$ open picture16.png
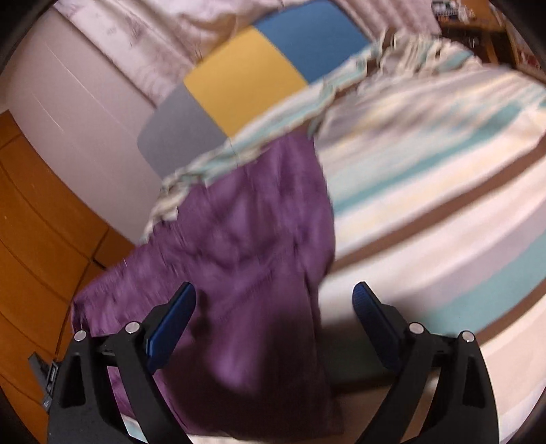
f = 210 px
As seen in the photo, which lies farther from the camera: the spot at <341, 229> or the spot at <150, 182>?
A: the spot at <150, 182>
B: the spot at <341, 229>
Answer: A
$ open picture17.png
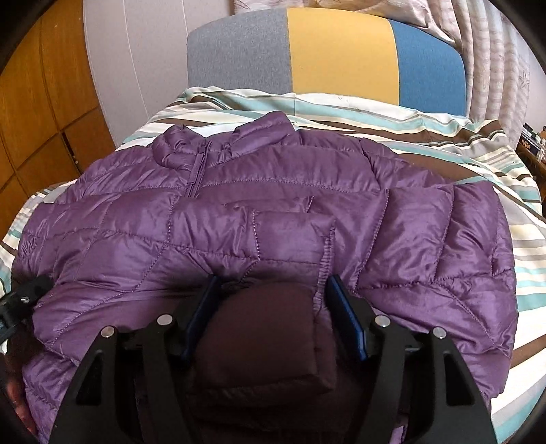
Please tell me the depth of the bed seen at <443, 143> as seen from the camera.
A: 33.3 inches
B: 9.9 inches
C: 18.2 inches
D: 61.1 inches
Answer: C
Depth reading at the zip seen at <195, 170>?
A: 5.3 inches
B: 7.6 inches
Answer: B
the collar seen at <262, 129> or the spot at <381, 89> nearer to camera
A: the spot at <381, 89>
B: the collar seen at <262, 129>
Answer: B
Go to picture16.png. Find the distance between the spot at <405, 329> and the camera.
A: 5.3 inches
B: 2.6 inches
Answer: B
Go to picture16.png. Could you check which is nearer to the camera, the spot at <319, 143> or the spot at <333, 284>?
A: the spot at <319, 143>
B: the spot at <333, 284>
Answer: B
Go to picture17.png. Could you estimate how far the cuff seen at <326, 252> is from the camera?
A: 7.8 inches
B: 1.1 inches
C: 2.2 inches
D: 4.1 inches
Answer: D
